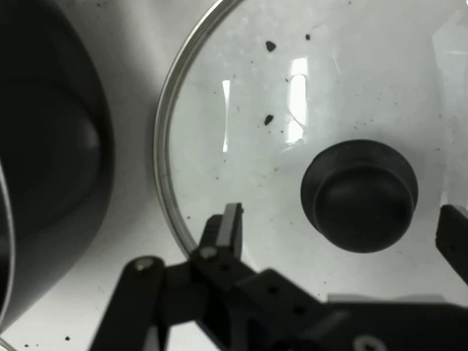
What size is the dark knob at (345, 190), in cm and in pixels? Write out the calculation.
Physical span ≈ 6.5 cm
Edges: (303, 178), (412, 211)
Span in the image = √((412 − 303)² + (211 − 178)²) = 114 px
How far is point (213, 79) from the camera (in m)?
0.221
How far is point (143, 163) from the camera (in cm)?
24.8
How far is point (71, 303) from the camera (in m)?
0.302
